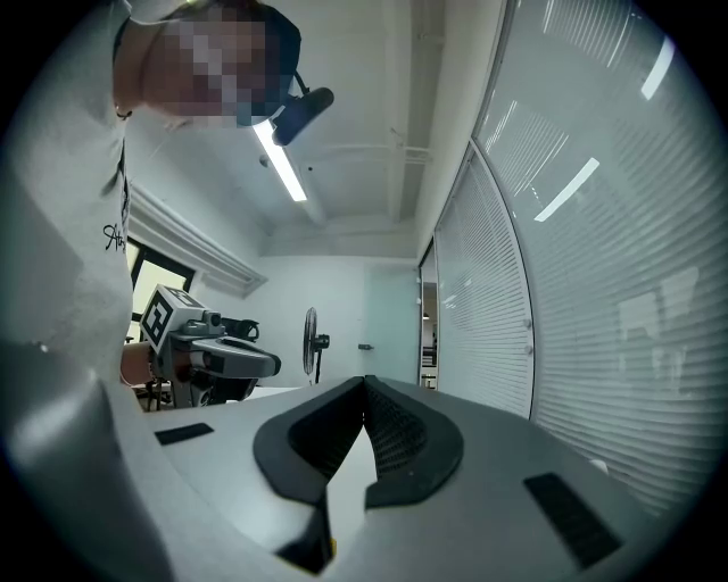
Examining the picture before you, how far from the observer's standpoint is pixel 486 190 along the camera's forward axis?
2.689ft

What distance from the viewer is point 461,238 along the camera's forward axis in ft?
4.04

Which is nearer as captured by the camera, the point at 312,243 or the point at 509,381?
the point at 509,381

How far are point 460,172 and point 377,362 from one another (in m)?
2.50

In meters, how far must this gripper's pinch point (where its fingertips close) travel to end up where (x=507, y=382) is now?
0.84

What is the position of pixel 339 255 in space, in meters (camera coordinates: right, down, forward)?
(-0.492, -0.657, 3.038)

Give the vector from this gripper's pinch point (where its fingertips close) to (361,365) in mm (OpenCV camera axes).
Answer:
(-78, 1061, 2357)

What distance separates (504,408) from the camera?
21.20 inches

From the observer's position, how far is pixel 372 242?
307.1cm

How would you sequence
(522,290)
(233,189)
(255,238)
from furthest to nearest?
1. (255,238)
2. (233,189)
3. (522,290)

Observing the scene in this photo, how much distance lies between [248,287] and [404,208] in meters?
3.42

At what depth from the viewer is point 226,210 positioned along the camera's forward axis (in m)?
2.31

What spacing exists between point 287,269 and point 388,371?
8.181ft

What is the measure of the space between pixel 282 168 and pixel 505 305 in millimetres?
2405

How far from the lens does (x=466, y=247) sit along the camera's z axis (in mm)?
1134

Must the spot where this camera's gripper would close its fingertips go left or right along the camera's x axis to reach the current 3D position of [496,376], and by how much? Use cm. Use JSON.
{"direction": "right", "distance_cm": 62.9}

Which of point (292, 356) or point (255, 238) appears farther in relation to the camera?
point (255, 238)

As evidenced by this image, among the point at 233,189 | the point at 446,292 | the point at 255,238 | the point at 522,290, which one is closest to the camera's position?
the point at 522,290

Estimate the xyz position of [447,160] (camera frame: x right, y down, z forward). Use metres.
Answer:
(0.769, -1.247, 1.315)

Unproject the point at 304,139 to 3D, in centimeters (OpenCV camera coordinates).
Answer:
(-84.5, -206.4, 179.7)

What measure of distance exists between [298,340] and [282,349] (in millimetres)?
328

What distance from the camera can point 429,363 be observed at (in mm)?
2548

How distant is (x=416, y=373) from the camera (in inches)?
92.30

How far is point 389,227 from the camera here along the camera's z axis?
3158 mm

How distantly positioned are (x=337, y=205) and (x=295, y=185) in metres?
1.24

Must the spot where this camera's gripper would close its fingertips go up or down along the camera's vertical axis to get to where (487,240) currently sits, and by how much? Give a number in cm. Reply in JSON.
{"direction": "up", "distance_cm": 35.1}
